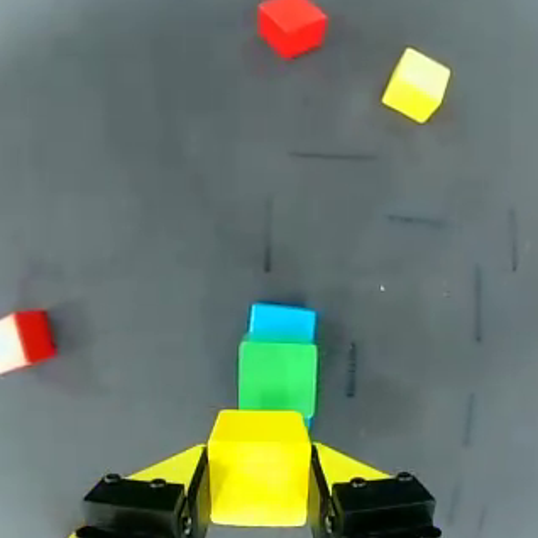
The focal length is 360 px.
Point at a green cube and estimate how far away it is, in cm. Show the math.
Location: (279, 378)
Opposite edges: (239, 379), (315, 382)
Apparent span = √((315 − 239)² + (382 − 379)²) = 76 px
Real span ≈ 2.9 cm
Distance from the camera = focal length × real span / apparent span = 360 × 2.9 / 76 = 13.7 cm
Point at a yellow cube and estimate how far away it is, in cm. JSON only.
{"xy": [258, 455], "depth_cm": 9.4}
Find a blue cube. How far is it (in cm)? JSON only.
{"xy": [283, 323], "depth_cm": 16.3}
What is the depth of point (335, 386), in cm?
19.6
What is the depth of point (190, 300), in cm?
19.2
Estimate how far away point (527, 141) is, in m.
0.185
